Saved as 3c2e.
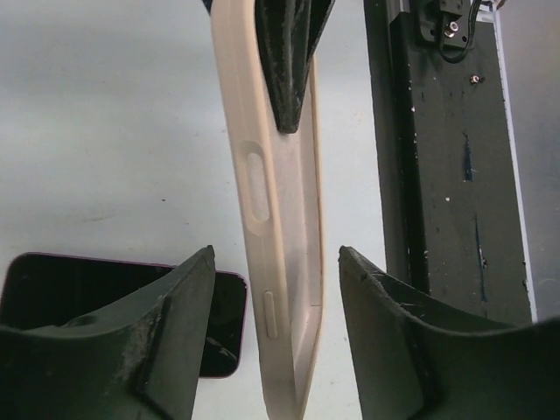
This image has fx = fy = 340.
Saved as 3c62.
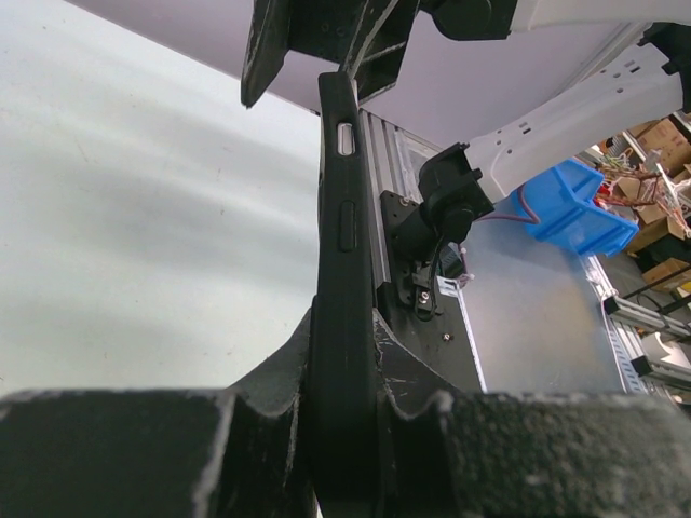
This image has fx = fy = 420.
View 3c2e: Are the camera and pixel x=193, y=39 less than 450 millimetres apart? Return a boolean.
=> True
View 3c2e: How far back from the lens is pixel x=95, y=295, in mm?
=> About 213 millimetres
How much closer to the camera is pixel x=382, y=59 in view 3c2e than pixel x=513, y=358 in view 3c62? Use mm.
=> 236 millimetres
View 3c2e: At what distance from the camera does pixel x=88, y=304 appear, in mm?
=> About 212 millimetres
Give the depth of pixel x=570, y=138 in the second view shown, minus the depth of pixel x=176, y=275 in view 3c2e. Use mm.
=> 306 millimetres
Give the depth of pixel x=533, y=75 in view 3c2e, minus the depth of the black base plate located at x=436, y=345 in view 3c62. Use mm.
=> -106 millimetres
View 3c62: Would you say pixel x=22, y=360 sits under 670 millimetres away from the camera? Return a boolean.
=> True
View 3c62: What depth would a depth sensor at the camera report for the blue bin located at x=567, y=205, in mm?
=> About 739 millimetres
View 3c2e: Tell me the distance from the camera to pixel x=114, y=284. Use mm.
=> About 218 millimetres
